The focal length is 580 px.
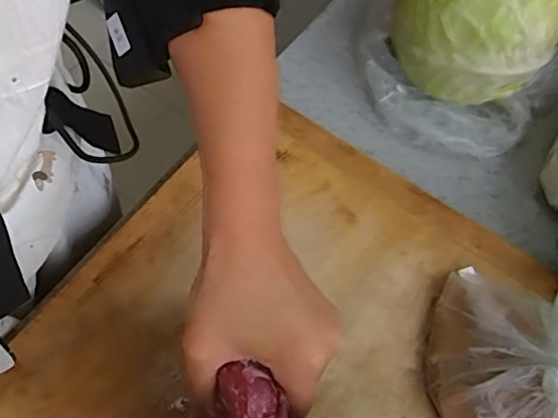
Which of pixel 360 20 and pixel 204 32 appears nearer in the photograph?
pixel 204 32

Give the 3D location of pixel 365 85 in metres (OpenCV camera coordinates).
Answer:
(0.086, -0.126, 0.602)

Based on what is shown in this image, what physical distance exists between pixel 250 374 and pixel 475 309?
205 millimetres

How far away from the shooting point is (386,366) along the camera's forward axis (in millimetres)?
451

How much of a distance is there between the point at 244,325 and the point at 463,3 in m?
0.354

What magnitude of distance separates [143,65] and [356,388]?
0.915ft

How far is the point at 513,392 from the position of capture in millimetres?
417

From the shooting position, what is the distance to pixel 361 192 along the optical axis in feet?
1.709

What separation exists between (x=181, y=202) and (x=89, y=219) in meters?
0.113

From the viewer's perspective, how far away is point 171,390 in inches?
16.72

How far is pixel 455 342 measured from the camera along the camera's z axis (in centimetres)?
44.5

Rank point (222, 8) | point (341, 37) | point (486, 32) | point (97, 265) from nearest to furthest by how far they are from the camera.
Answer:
point (222, 8) < point (97, 265) < point (486, 32) < point (341, 37)

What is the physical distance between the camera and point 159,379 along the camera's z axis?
427 mm

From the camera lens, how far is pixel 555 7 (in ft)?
1.726

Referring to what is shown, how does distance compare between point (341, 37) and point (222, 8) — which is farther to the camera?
point (341, 37)

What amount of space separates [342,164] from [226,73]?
0.780ft

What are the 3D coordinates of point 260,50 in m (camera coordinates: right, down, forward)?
(-0.011, -0.088, 0.322)

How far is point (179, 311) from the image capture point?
0.450m

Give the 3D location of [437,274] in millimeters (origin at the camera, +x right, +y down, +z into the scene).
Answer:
(131, 55, 495)

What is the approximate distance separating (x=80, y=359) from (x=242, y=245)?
0.188 meters

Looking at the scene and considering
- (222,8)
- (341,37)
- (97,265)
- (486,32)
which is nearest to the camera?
(222,8)

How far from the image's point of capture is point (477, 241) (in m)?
0.509

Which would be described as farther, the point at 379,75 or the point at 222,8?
the point at 379,75
